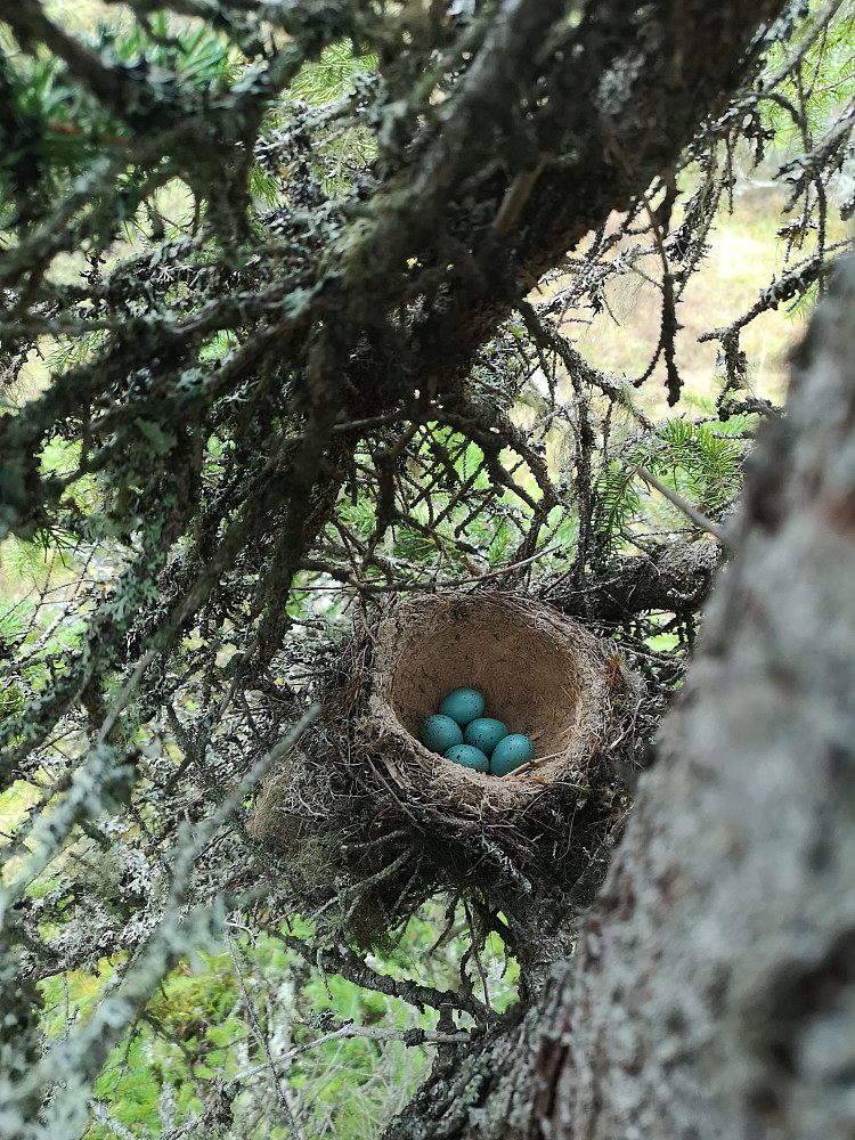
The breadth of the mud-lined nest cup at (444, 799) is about 17.5 centimetres.
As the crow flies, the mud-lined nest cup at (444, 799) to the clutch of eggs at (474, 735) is 13.5 centimetres.
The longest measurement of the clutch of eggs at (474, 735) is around 5.8 centimetres.
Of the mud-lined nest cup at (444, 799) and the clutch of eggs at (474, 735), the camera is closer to the mud-lined nest cup.
